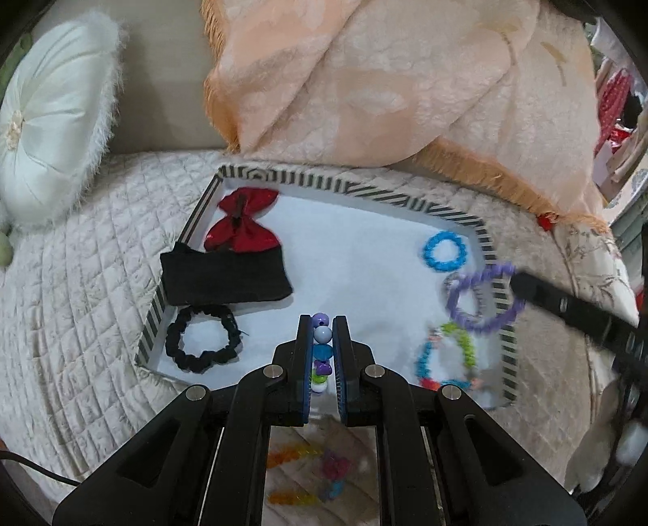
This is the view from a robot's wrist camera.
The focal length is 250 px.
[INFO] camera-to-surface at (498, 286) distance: 22.8 centimeters.
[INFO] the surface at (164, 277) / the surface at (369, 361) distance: 17.3 centimeters.
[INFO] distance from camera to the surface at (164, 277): 17.5 centimeters.
